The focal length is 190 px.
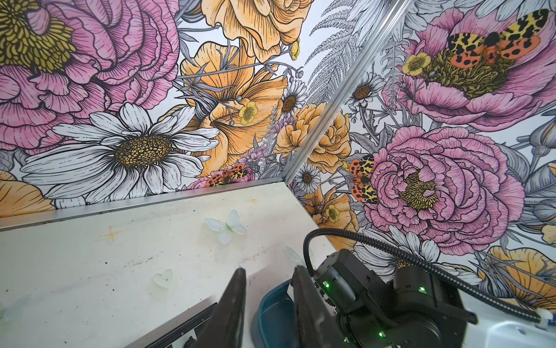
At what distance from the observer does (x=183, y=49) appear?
0.34m

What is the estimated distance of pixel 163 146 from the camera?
44.0 centimetres

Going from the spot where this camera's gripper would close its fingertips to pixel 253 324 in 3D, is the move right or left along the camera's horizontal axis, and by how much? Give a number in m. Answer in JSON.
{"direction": "left", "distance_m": 0.032}

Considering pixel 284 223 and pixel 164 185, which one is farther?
pixel 284 223

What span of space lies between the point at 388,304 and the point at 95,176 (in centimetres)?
55.6

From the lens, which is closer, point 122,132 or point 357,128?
point 122,132

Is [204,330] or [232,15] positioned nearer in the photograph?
[204,330]

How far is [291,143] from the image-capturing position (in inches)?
29.82

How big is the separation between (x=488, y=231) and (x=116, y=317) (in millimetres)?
807

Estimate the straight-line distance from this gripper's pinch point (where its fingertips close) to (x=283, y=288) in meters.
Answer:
0.39

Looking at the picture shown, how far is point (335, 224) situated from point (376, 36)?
0.61 m

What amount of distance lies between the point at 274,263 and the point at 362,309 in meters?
0.28

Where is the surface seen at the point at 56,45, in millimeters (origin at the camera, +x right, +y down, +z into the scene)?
(-281, -150, 256)

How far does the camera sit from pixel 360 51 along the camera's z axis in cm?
62.8

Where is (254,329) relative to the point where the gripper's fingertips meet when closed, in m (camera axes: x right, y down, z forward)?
(-0.029, 0.230, 0.268)

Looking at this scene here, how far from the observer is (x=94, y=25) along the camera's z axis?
0.867ft

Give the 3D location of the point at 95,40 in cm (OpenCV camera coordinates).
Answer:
(-24.6, -16.6, 27.3)

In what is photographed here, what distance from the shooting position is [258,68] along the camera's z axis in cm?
45.4

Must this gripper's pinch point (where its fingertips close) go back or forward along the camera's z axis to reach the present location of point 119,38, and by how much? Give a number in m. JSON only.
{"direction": "forward", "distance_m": 0.192}

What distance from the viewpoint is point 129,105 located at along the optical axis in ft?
1.15

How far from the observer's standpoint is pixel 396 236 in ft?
2.04

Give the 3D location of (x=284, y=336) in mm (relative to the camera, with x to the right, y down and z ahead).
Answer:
(28, 328, 407)

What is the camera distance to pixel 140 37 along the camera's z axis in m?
0.30

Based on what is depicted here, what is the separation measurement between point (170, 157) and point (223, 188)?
0.725ft

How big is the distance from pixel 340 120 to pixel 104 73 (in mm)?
666

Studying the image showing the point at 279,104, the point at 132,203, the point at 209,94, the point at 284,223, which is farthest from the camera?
the point at 284,223

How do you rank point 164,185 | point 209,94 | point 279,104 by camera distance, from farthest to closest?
point 279,104
point 164,185
point 209,94
